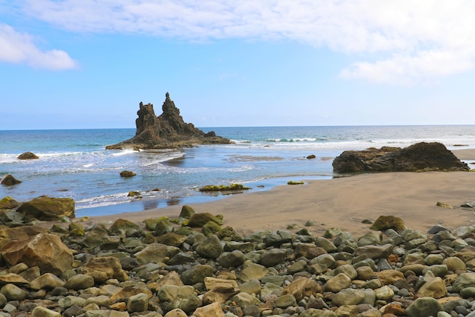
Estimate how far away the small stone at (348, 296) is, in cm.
416.8
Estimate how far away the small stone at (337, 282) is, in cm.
456.6
